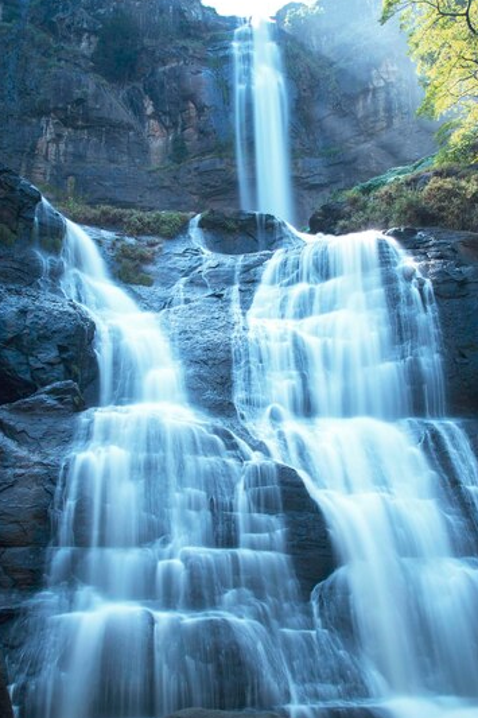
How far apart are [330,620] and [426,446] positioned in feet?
15.5

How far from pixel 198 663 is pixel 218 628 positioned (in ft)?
1.68

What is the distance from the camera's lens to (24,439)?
33.5 feet

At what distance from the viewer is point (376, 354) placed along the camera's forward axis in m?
14.6

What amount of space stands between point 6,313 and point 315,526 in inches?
306

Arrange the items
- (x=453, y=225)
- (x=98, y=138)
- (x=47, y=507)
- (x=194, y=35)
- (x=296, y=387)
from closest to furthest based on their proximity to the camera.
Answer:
(x=47, y=507)
(x=296, y=387)
(x=453, y=225)
(x=98, y=138)
(x=194, y=35)

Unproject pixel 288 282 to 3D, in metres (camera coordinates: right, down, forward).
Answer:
(1.34, -2.05, 17.33)

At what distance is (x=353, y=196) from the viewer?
2202cm

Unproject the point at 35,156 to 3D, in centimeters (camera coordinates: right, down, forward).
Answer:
(-862, -855, 2775)

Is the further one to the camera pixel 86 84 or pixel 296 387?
pixel 86 84

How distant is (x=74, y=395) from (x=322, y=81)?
99.3 feet

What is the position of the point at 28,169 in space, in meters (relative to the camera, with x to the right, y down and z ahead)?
(-8.82, -7.97, 27.48)

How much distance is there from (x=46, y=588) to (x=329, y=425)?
22.6 feet

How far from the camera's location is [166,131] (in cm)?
3129

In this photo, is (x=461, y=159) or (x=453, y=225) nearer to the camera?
(x=453, y=225)

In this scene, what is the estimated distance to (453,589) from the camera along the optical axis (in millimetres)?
9371

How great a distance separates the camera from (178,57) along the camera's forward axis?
32.8 meters

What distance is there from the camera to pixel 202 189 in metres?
30.1

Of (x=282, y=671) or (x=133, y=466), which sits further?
(x=133, y=466)

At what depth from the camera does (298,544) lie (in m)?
9.33

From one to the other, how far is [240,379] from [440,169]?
10.7 m

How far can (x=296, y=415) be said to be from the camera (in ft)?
45.7

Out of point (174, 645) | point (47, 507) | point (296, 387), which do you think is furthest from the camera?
point (296, 387)
